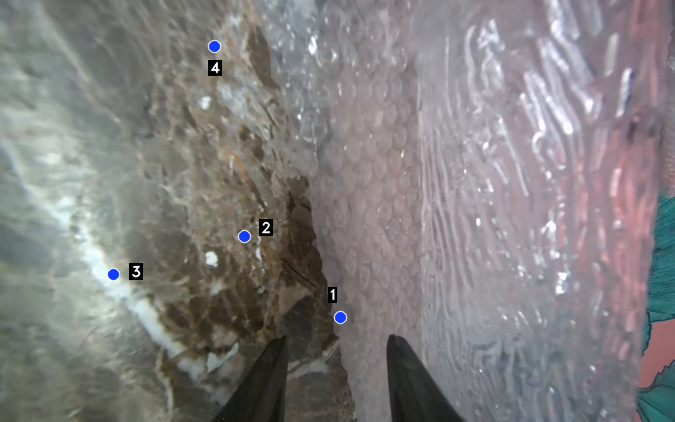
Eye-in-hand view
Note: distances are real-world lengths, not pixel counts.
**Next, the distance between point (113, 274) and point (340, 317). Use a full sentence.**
Point (340, 317) lies at a distance from point (113, 274) of about 89 mm.

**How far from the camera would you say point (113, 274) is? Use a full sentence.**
Point (113, 274) is at a depth of 73 mm.

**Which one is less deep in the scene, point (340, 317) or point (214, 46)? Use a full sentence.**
Comparing how far point (340, 317) and point (214, 46) are from the camera, the nearer is point (214, 46).

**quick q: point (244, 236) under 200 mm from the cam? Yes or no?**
yes

